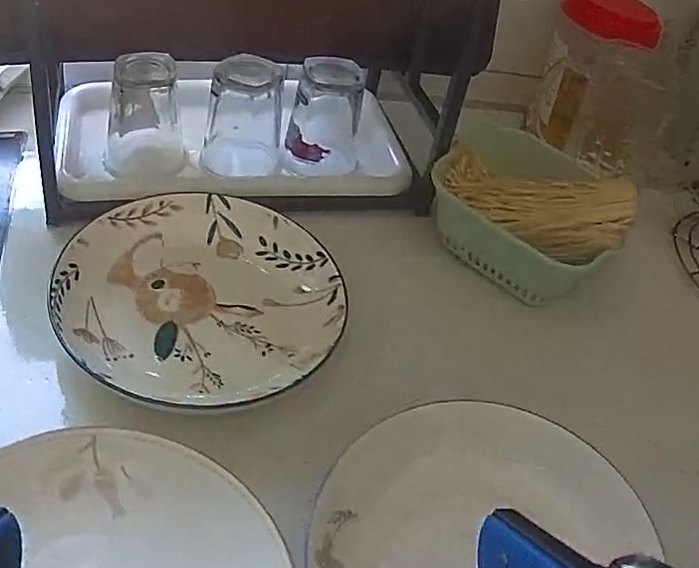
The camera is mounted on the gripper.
depth of the spot at column 330, row 89	21.6 in.
the pale countertop near column 471, row 356 ↔ the spot at column 6, row 200 distance	14.0 in.
the pale countertop near column 471, row 356 range from camera	19.5 in.
the spot at column 398, row 177/the spot at column 547, row 31 closer to camera	The spot at column 398, row 177.
closer: the spot at column 415, row 360 or the spot at column 580, row 48	The spot at column 415, row 360.
proximity winner the spot at column 47, row 123 vs the spot at column 6, row 200	The spot at column 47, row 123.
